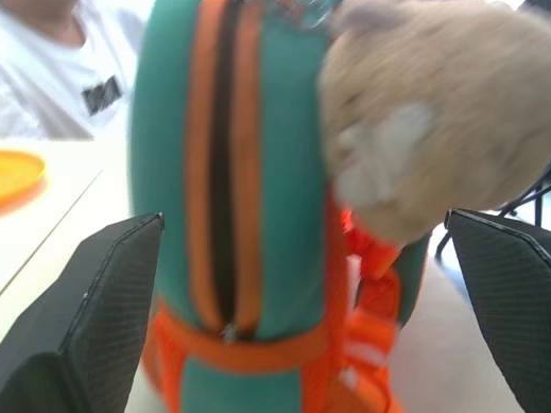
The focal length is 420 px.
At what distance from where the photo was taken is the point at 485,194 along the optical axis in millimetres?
117

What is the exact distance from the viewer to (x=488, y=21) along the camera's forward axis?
0.105m

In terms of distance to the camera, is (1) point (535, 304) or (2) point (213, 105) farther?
(2) point (213, 105)

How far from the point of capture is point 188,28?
115 mm

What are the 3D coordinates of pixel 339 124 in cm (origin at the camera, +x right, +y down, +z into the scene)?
(1.8, -2.3, 11.9)

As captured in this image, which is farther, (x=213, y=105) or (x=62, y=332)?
(x=213, y=105)

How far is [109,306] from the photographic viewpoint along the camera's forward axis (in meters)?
0.068

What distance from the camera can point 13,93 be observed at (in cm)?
76.5

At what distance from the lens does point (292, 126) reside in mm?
120

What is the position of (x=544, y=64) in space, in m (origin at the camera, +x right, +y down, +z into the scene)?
(0.066, -0.035, 0.103)

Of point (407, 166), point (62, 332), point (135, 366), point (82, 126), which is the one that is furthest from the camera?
point (82, 126)

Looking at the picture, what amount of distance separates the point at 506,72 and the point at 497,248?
49 millimetres

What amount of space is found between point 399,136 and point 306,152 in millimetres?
26

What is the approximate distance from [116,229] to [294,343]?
0.272 ft

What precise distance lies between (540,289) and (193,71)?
3.80 inches

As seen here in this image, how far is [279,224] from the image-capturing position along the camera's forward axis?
0.126 metres

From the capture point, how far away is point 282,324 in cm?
13.9

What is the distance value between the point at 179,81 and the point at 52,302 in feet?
0.247

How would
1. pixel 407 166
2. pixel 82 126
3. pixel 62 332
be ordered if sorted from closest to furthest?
pixel 62 332 < pixel 407 166 < pixel 82 126

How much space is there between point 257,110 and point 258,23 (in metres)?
0.024

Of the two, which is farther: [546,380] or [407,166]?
[407,166]

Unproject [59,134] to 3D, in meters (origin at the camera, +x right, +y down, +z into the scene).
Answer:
(-0.436, -0.146, 0.821)

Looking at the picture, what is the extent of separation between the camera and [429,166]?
11.1cm
